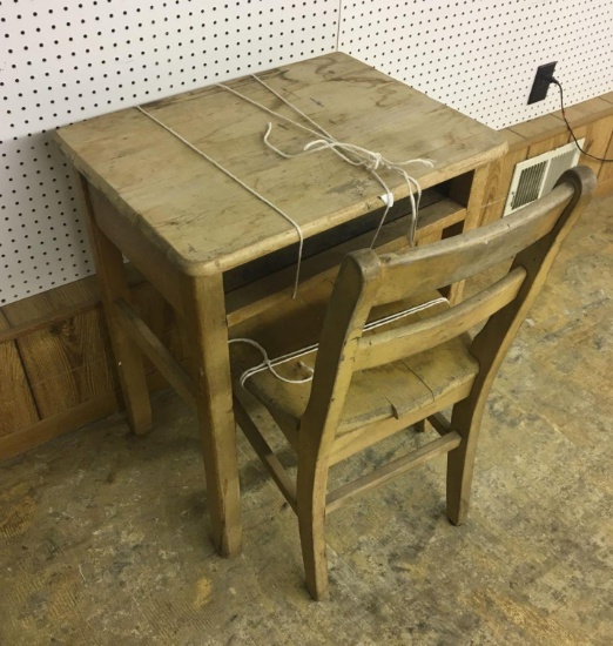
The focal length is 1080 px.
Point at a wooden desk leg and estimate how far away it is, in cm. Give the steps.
Location: (214, 408)
Edge pixels: (202, 278), (230, 556)
Size in the image = sqrt((230 - 202)^2 + (556 - 278)^2) = 279 px
True size: about 48.9 cm
Distance = focal length * true size / size in the image = 1080 * 48.9 / 279 = 189.3 cm
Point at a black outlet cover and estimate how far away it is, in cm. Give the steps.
Location: (541, 82)
Edge pixels: (529, 105), (551, 62)
Size in the image = sqrt((551 - 529)^2 + (105 - 62)^2) = 48 px
True size: about 12.8 cm
Distance = focal length * true size / size in the image = 1080 * 12.8 / 48 = 288.0 cm
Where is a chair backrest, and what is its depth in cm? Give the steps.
Location: (431, 275)
Edge pixels: (302, 421), (593, 183)
Size in the image = sqrt((593 - 302)^2 + (421 - 183)^2) = 376 px
True size: about 57.7 cm
Distance = focal length * true size / size in the image = 1080 * 57.7 / 376 = 165.7 cm
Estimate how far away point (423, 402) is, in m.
1.92
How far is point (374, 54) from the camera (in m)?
2.42
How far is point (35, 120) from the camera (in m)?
2.00
